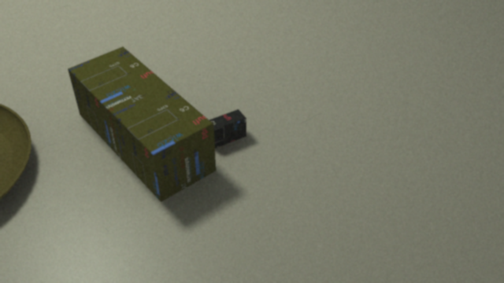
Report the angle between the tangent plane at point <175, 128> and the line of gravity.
90°

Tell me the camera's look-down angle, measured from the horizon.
43°

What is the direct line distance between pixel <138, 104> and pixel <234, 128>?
0.138 meters

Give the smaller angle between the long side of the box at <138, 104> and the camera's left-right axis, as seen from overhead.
50°

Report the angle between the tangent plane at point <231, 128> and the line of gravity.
1°

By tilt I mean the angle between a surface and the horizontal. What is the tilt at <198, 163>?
90°

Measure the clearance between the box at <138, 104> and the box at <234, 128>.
0.021 meters

